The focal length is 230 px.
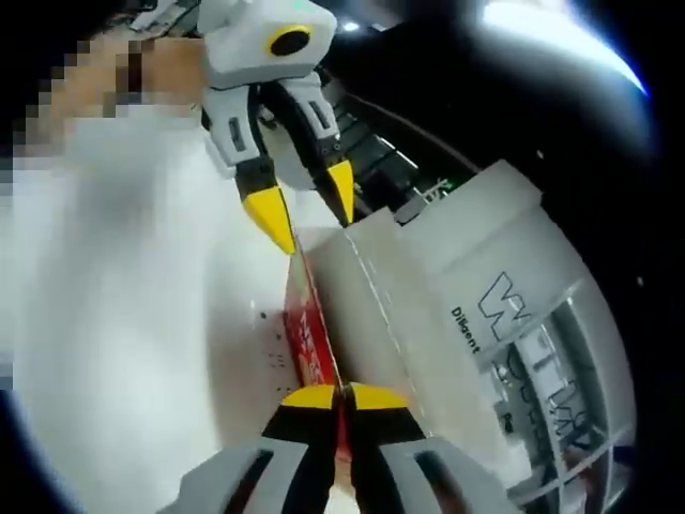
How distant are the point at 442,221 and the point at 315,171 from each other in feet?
7.74

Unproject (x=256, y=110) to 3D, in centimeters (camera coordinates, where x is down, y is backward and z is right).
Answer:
(-11.9, -12.1, -6.2)

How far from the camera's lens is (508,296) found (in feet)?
5.85

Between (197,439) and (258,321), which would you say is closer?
(197,439)

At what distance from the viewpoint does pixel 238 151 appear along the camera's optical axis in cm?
11.4

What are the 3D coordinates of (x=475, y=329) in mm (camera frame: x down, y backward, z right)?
(514, -1901, 1298)

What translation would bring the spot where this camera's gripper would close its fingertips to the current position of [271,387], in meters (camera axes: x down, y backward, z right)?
(0.064, -0.088, -0.089)

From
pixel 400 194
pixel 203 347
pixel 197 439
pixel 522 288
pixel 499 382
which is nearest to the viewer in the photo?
pixel 197 439

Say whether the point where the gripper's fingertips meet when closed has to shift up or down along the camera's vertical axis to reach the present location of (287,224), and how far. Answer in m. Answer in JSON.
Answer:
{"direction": "up", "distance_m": 0.089}

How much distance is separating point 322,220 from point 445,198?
2.03 meters

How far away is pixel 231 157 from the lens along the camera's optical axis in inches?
4.42

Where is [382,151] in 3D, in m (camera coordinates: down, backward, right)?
(-2.338, -3.703, 0.733)

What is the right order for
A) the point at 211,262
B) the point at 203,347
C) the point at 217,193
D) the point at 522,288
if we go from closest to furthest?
the point at 203,347
the point at 211,262
the point at 217,193
the point at 522,288

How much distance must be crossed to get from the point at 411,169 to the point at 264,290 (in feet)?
12.17

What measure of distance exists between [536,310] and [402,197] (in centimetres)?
247.9

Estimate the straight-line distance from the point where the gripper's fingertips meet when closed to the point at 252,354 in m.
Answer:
0.15

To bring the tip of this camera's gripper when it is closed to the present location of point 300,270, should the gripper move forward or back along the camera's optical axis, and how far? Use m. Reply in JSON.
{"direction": "forward", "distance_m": 0.053}

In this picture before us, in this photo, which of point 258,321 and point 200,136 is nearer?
point 258,321

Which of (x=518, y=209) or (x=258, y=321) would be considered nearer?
(x=258, y=321)

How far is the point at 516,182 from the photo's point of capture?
1.77m

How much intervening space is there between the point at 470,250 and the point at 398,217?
807mm

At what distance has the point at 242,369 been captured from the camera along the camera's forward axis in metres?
0.20

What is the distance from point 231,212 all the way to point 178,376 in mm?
277

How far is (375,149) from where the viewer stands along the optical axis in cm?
380.4

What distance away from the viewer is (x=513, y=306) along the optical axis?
1.73 meters

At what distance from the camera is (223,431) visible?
0.460 feet

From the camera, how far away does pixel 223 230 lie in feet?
0.96
